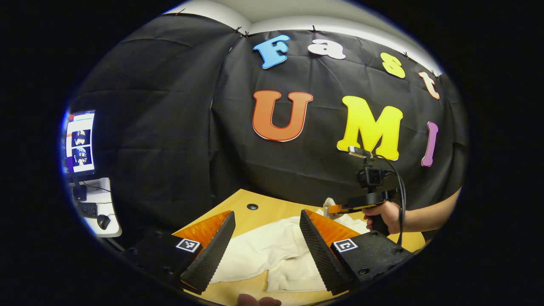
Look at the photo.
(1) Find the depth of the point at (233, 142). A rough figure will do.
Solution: roughly 72 centimeters
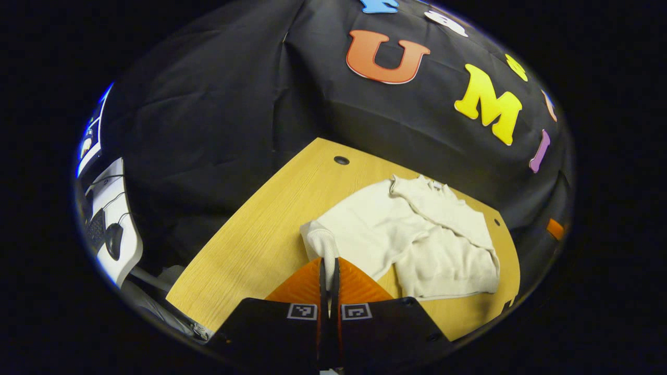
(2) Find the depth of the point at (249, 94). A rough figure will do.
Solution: roughly 47 centimeters
